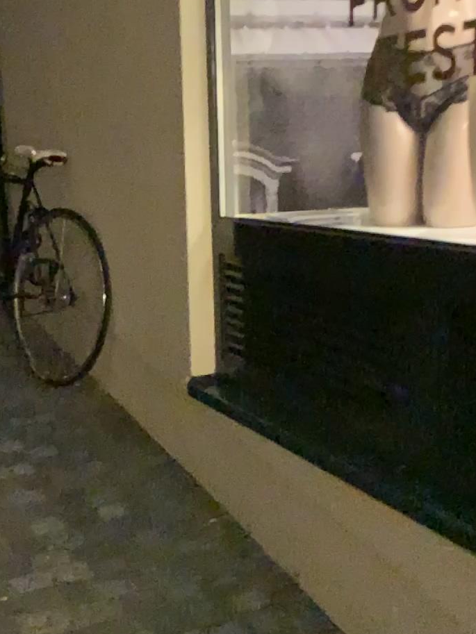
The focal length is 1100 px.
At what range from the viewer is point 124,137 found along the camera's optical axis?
11.5ft

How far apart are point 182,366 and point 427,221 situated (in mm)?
950

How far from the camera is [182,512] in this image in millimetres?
3012

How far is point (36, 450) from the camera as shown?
11.5 feet

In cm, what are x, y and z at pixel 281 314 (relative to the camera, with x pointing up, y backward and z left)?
(0, -277, -11)

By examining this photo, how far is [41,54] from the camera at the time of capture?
176 inches

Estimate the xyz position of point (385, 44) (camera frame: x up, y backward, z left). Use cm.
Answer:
(64, -264, -35)

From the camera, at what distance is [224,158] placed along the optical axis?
10.0ft

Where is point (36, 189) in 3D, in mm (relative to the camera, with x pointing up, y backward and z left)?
(523, -4529, 832)

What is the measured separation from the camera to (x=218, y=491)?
3.04m

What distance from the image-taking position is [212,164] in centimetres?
305

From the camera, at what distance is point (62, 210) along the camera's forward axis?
4.34m

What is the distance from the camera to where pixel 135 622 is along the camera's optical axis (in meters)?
2.46
